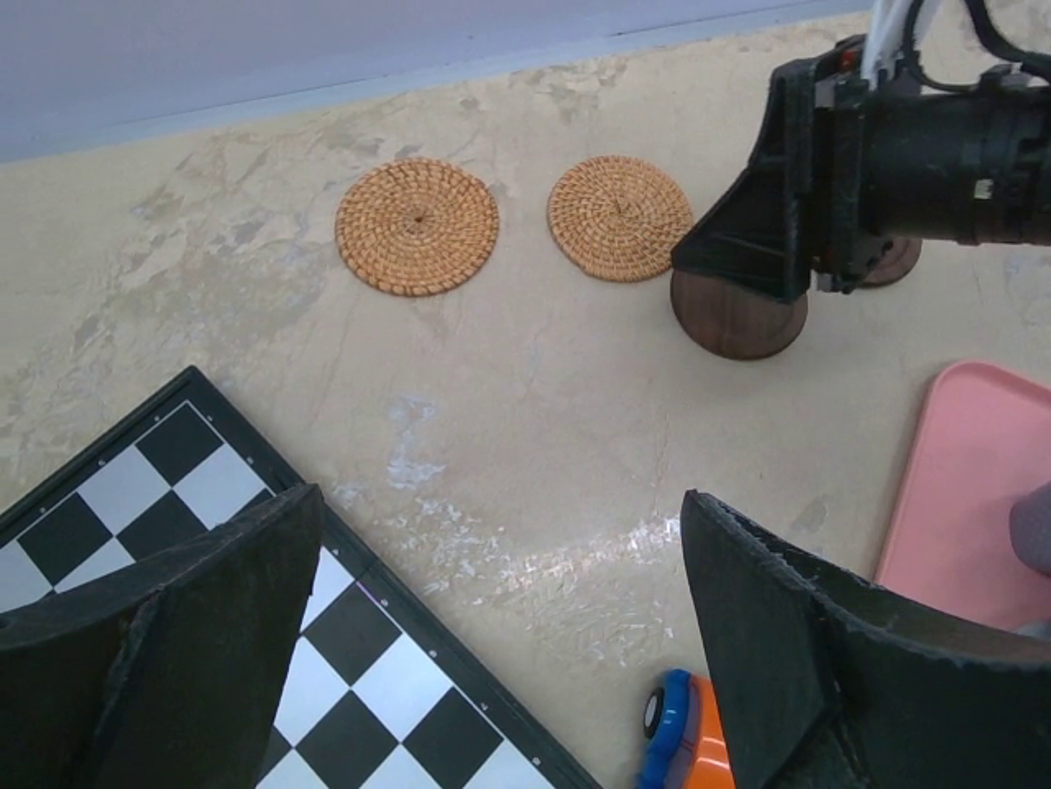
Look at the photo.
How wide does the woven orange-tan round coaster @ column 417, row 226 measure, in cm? The woven orange-tan round coaster @ column 417, row 226 has a width of 10.7 cm.
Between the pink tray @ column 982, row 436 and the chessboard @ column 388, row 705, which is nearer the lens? Of the chessboard @ column 388, row 705 and the pink tray @ column 982, row 436, the camera is closer to the chessboard.
